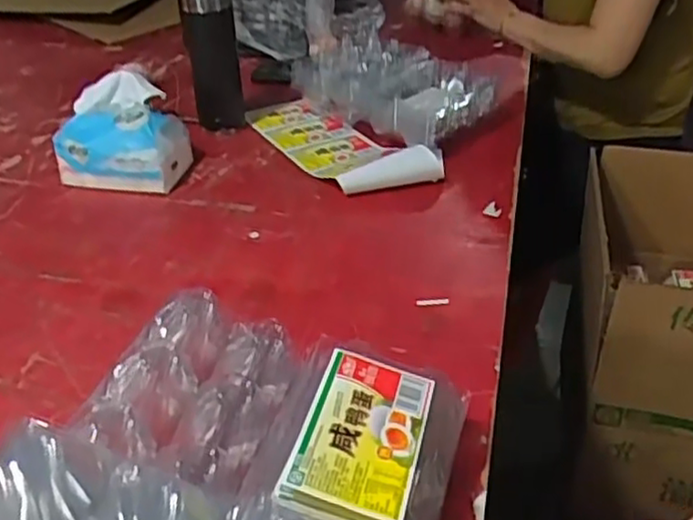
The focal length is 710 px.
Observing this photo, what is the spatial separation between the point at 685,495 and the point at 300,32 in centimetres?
97.8

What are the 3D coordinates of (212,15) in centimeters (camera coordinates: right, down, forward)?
(-17.5, -31.9, 92.0)

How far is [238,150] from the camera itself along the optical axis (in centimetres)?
95.7

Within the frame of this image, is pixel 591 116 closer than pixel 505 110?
No

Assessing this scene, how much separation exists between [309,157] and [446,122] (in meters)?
0.20

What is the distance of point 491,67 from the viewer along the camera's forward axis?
1297 millimetres

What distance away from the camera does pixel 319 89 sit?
102.1 cm

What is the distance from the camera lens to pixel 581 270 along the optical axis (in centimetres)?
134.9

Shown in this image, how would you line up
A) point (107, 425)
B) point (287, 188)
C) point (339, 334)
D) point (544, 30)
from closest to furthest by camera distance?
point (107, 425), point (339, 334), point (287, 188), point (544, 30)

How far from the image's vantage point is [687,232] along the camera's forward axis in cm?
133.1

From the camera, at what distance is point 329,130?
1013 mm

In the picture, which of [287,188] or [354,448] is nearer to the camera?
[354,448]

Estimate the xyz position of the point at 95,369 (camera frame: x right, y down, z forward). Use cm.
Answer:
(-20.5, 9.0, 58.1)

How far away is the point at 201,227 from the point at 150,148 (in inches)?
4.77

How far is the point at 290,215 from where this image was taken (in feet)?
2.59

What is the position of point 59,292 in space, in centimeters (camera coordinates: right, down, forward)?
(-27.6, 3.1, 68.4)

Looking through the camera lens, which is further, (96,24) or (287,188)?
(96,24)

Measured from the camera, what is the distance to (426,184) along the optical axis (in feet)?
2.87

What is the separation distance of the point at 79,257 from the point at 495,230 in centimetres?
44.2

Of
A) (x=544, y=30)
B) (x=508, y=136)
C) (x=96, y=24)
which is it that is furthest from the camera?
(x=96, y=24)

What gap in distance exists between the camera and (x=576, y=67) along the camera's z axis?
136.2 cm

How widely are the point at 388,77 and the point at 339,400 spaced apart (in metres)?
0.66

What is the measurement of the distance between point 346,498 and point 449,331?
0.877ft
